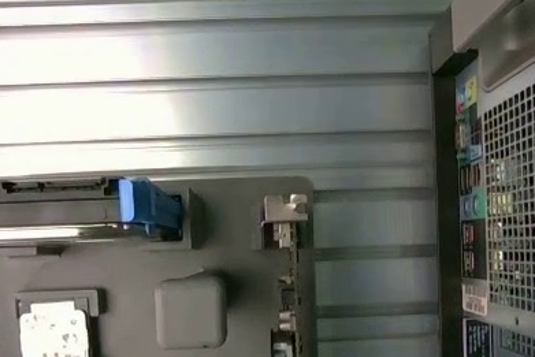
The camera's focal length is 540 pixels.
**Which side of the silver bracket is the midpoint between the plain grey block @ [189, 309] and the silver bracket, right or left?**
left

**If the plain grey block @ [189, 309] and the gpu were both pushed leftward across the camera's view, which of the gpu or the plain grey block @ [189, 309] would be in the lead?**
the plain grey block

